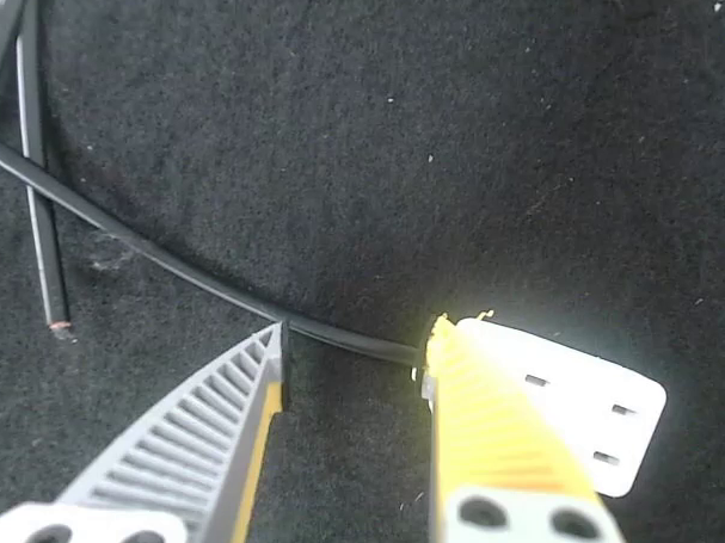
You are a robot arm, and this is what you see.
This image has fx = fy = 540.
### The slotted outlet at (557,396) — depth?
Close to 13.0 cm.

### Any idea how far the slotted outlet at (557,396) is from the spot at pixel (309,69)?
Looks like 9.8 cm.

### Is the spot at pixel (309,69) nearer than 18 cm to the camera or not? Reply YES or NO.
YES

